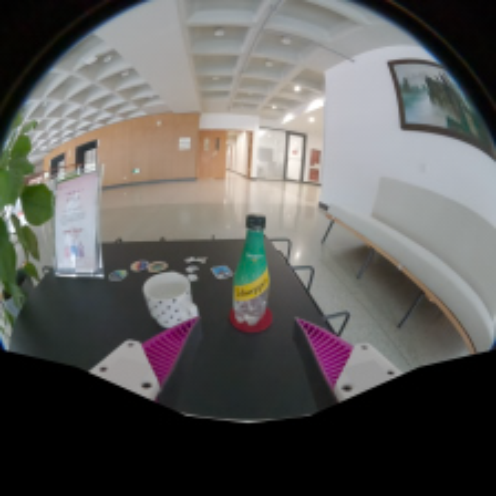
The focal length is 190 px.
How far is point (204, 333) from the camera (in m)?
0.34
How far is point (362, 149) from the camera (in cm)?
209.9
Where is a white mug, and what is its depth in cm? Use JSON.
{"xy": [173, 302], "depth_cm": 30.2}
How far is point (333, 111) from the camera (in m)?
2.53
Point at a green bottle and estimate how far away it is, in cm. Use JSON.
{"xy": [251, 282], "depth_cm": 30.6}
